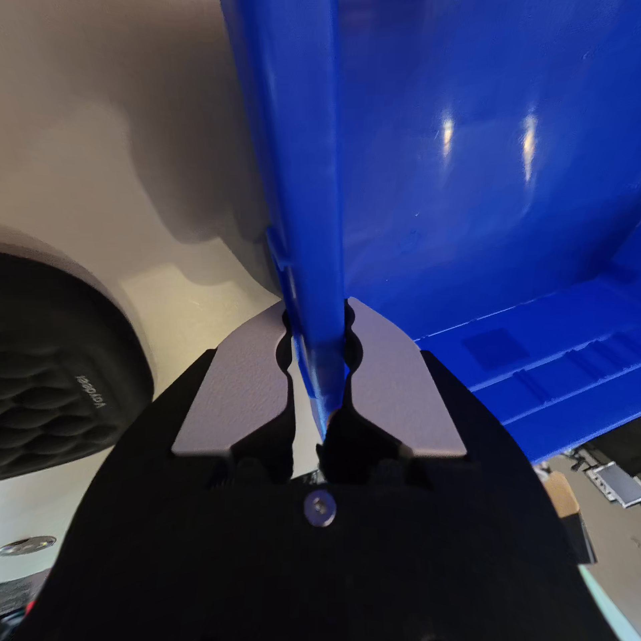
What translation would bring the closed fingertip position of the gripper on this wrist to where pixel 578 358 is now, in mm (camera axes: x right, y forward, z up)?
(187, 51, -36)

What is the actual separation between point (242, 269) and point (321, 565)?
0.11m

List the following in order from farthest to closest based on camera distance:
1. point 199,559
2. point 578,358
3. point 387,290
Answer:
point 578,358, point 387,290, point 199,559

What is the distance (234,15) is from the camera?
0.05 meters

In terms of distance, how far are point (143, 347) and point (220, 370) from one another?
7.7cm

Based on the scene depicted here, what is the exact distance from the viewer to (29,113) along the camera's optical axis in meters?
0.07

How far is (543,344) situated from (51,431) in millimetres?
307

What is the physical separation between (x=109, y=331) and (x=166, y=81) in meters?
0.09

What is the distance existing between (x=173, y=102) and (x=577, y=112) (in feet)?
0.60

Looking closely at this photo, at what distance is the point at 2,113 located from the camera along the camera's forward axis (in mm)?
71

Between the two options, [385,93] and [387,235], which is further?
[387,235]

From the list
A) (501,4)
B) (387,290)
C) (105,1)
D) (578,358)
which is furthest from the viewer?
(578,358)

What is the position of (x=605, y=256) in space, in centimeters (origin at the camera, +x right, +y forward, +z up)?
(23.0, 21.7, 5.2)

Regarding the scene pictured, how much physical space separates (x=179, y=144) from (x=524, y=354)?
24.0 cm

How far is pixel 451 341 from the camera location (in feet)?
0.69

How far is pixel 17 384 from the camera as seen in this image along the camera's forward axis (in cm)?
10.7

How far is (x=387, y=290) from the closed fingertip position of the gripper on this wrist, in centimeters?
4.8

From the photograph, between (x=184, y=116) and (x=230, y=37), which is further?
(x=184, y=116)

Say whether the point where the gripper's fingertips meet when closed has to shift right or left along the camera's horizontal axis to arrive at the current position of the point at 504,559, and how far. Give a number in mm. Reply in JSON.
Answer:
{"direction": "right", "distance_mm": 30}

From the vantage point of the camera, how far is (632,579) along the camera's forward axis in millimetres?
4328

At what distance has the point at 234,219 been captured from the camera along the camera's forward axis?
11.0 cm

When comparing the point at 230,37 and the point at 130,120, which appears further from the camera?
the point at 130,120

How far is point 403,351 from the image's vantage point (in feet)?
0.31

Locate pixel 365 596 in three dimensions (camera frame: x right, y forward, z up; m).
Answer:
(0.007, 0.040, -0.041)

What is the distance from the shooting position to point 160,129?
8.4 centimetres

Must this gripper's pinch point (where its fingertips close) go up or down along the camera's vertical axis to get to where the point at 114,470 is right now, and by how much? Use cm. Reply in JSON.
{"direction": "down", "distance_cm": 4.1}

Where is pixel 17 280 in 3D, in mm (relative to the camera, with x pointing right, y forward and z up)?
(-101, 90, 13)
